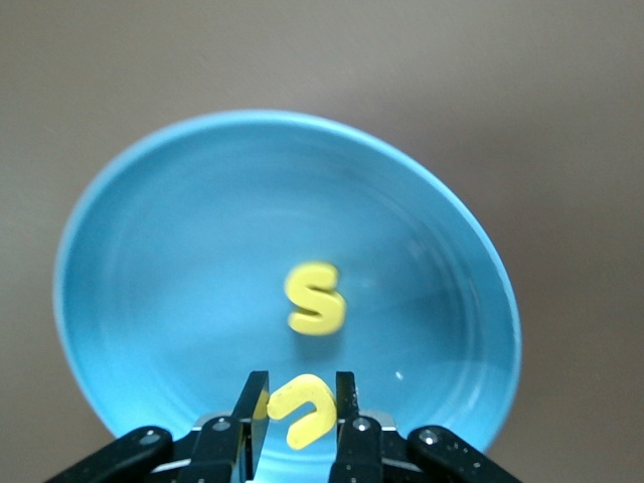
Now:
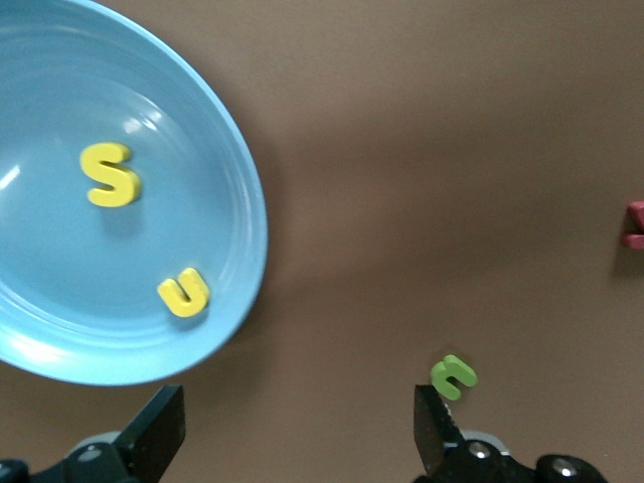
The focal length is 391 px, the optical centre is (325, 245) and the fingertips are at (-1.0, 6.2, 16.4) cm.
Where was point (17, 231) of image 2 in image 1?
[200, 349]
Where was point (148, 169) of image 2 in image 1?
[358, 293]
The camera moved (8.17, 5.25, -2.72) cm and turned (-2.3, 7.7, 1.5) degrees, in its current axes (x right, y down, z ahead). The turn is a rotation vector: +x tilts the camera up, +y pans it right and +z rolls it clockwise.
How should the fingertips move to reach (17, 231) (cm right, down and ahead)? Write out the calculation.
Match in image 1: (200, 349)
Lens distortion: small
Without the rotation = (200, 349) rotated by (2.3, -7.7, -1.5) degrees = (144, 342)
Disparity in x = 144 - 17 = 127 px
Pixels from centre = 144 - 325 = -181 px
Depth = (focal length × move right - pixels from centre × move ahead) / disparity = (391 × 8.17 - (-181) × (-2.72)) / 127 = (3194.47 - 492.32) / 127 = 2702.15 / 127 = 21.3 cm
Right of the camera ≈ -17.0 cm
Down from the camera ≈ -0.8 cm
Offset = (right, down, depth) - fingertips = (-17.0, -0.8, 21.3) - (-1.0, 6.2, 16.4) = (-16.0, -7.0, 4.9) cm
Is that point where the fingertips would close? no
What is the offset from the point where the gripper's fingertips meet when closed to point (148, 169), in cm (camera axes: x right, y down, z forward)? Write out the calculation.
Match in image 1: (358, 293)
Lens distortion: small
Without the rotation = (358, 293) rotated by (2.3, -7.7, -1.5) degrees = (306, 277)
Disparity in x = 306 - 148 = 158 px
Pixels from centre = 306 - 325 = -19 px
Depth = (focal length × move right - pixels from centre × move ahead) / disparity = (391 × 8.17 - (-19) × (-2.72)) / 158 = (3194.47 - 51.68) / 158 = 3142.79 / 158 = 19.9 cm
Right of the camera = (x - centre x) × depth / focal length = (148 - 325) × 19.9 / 391 = -9.0 cm
Down from the camera = (y - centre y) × depth / focal length = (169 - 245) × 19.9 / 391 = -3.9 cm
Offset = (right, down, depth) - fingertips = (-9.0, -3.9, 19.9) - (-1.0, 6.2, 16.4) = (-8.0, -10.1, 3.5) cm
Is that point where the fingertips would close? no
